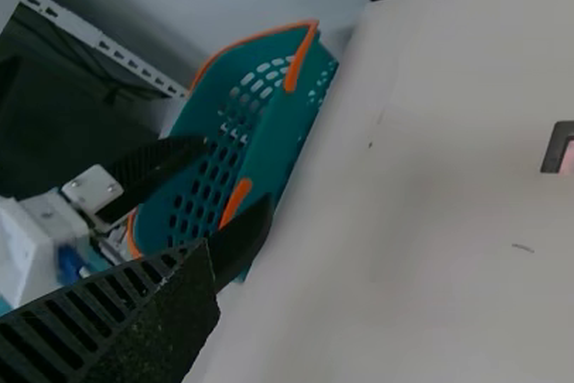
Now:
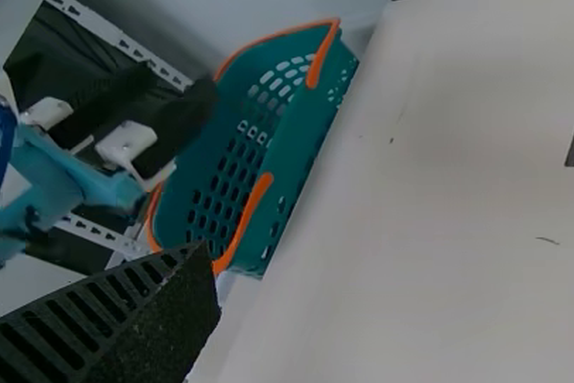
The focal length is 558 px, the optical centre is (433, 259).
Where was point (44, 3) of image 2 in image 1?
[20, 5]
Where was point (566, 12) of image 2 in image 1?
[543, 14]
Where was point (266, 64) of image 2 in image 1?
[246, 66]
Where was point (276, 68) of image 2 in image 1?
[256, 70]
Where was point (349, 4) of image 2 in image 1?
[328, 6]
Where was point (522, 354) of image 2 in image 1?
[498, 362]
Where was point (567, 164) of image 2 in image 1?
[543, 170]
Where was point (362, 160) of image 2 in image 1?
[341, 164]
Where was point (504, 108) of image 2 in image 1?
[481, 112]
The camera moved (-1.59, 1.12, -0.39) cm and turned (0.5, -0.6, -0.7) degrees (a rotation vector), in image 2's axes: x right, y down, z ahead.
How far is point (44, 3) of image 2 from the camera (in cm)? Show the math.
Same point in image 1: (20, 5)
Lens distortion: too large to triangulate
Depth ~ 103.7 cm
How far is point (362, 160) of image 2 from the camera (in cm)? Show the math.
Same point in image 1: (341, 164)
Lens distortion: small
Without the rotation = (341, 164) rotated by (-0.5, 0.6, 0.7) degrees = (348, 168)
Disparity in x = 348 - 362 = -14 px
Pixels from centre = 348 - 433 = -85 px
Depth = (focal length * move right - pixels from centre * move ahead) / disparity = (558 * (-1.59) - (-85) * (-0.39)) / (-14) = (-887.22 - 33.15) / (-14) = -920.37 / (-14) = 65.7 cm
